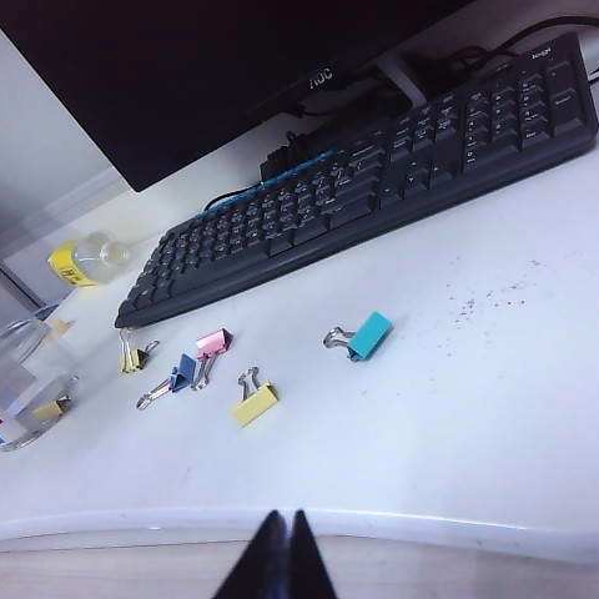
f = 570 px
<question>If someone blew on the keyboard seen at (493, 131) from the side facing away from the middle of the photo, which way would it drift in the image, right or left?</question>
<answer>left</answer>
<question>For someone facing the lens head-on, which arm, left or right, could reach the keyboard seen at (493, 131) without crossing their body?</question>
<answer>left</answer>
